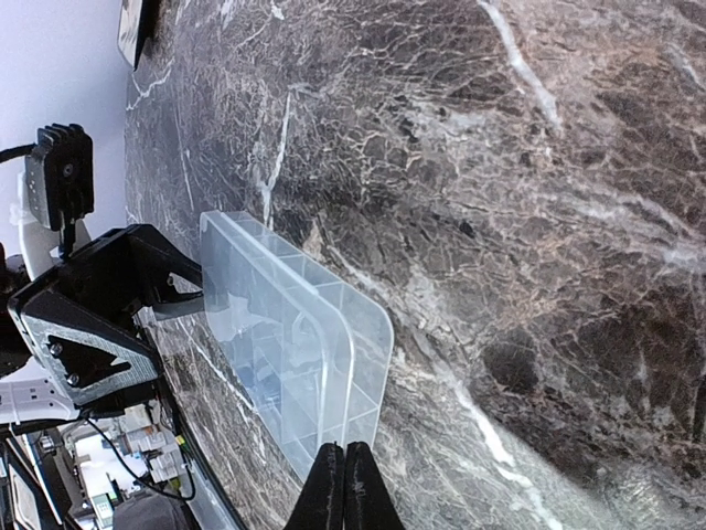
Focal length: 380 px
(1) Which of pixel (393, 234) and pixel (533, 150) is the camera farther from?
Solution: pixel (393, 234)
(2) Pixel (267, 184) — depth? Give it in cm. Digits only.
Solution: 16.4
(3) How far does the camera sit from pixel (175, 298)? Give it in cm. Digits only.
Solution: 23.0
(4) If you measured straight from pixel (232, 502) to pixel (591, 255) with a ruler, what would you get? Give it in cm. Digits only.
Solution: 43.6
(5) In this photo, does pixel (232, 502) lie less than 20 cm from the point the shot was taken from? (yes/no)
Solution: no
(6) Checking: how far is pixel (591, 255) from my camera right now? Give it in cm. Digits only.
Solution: 6.7
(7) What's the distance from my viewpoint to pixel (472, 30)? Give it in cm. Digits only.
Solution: 7.7
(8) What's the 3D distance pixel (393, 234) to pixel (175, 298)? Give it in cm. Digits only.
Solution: 17.4
